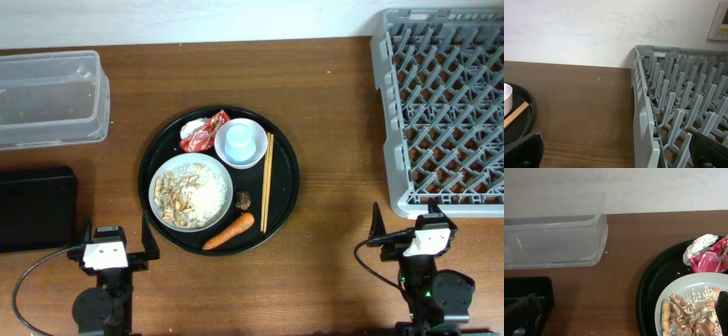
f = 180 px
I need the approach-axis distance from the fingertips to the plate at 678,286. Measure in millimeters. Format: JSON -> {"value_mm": 166}
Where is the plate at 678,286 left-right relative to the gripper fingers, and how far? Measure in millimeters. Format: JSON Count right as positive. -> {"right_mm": 83}
